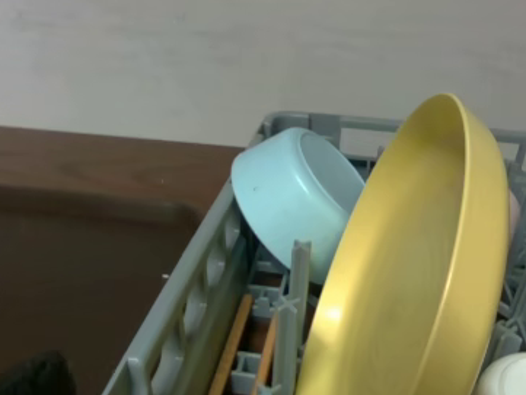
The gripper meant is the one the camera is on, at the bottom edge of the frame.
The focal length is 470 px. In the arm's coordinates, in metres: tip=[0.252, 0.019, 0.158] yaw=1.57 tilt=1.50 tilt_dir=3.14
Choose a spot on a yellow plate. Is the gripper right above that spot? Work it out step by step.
Yellow plate: at (410, 296)
Going straight down, the gripper lands: below the image
Gap right in the image: about 0.057 m
Gap up in the image: about 0.117 m
Image right, in the arm's axes = (cos(yaw), sin(yaw)) = (cos(1.57), sin(1.57)) = (0.001, 1.000)
Image up, in the arm's axes = (-sin(yaw), cos(yaw)) = (-1.000, 0.001)
Move = gap right * image right + gap up * image up = 0.057 * (0.001, 1.000) + 0.117 * (-1.000, 0.001) = (-0.117, 0.057) m
Goal = tip + move = (0.252, 0.019) + (-0.117, 0.057) = (0.135, 0.076) m
Distance to move = sqrt((-0.117)^2 + 0.057^2) = 0.130 m
Lined up (within 0.02 m)? 0.130 >= 0.02, so no
